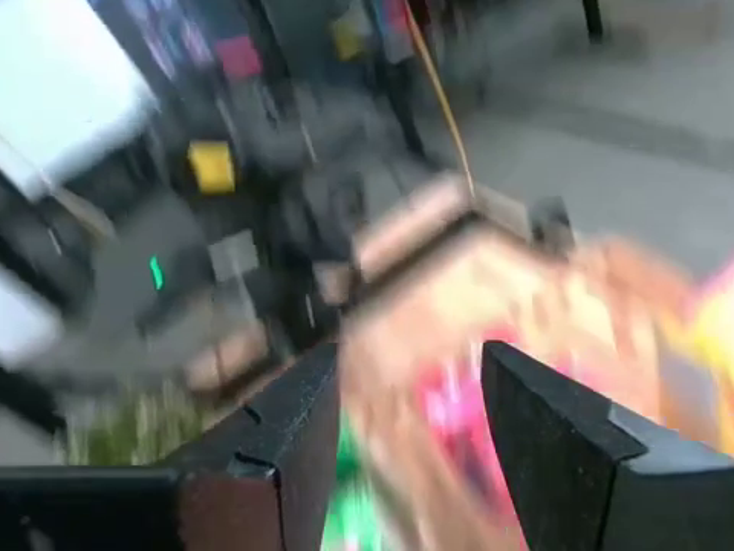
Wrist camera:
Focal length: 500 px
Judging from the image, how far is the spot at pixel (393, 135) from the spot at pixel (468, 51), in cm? 105.7
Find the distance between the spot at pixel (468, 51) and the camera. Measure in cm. 377.0
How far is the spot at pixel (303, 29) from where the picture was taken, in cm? 312.6
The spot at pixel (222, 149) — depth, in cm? 43.2
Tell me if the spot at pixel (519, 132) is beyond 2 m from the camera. yep
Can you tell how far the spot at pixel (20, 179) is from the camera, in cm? 329.7
